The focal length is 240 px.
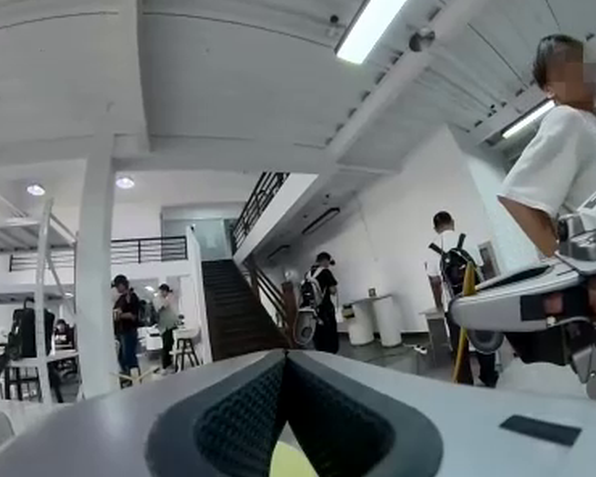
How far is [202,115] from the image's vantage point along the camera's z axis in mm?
1940

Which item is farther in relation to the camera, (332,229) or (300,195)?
(332,229)

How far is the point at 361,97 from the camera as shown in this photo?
2116 millimetres

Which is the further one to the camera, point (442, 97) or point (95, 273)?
point (442, 97)

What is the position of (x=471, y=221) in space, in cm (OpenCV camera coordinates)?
(202.6, -18.8, 252.7)

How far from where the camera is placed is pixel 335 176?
141.01 inches

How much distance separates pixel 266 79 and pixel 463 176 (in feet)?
7.915

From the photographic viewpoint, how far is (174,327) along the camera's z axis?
3928mm

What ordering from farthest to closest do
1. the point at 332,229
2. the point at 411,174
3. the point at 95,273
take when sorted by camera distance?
the point at 332,229 > the point at 411,174 > the point at 95,273

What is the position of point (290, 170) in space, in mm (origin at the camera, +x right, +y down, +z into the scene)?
(-80, -777, 2692)

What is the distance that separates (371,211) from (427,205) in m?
1.045

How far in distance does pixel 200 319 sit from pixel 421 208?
3.583 m

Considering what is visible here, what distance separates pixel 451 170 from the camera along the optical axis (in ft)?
8.708

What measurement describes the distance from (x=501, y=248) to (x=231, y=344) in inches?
170.81

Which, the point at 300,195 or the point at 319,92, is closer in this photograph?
the point at 319,92

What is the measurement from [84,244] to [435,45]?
306.2 cm

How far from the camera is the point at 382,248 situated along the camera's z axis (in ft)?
12.516

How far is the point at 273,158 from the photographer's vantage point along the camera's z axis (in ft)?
8.136

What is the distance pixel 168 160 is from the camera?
203.7 centimetres

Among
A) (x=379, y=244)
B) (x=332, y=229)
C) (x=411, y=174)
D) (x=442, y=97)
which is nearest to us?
(x=442, y=97)

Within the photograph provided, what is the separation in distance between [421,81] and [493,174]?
1.874 meters

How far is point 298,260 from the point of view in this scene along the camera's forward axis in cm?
592.7

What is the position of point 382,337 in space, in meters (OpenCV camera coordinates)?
(1.249, 1.462, 3.373)
